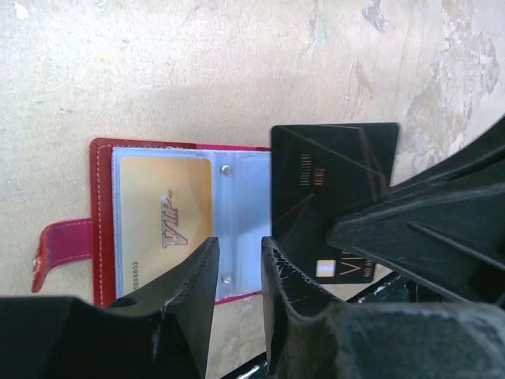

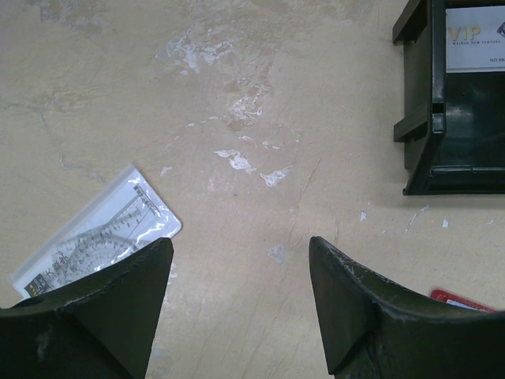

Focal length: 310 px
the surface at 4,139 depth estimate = 32.3 centimeters.
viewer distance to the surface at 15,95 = 32.4 centimeters.
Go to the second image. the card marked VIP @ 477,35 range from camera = 26.5 centimeters.
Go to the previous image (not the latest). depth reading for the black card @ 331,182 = 13.6 centimeters.
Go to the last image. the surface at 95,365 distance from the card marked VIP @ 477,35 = 35.0 centimeters.
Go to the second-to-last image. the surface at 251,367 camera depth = 22.0 centimeters.
